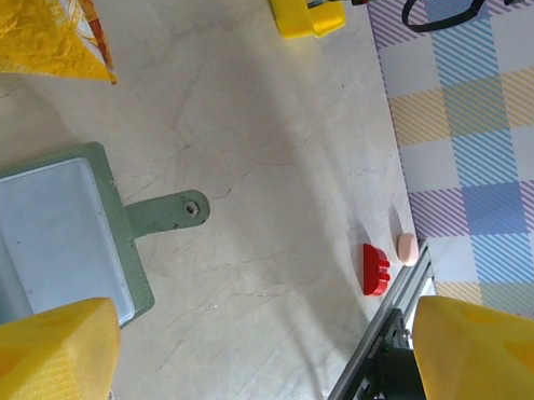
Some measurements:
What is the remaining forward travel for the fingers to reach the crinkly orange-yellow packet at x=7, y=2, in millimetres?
105

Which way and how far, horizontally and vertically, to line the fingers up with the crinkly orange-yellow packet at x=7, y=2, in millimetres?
left by 99 and up by 56

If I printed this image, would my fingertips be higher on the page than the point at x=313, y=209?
no

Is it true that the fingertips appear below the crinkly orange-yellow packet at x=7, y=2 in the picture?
yes

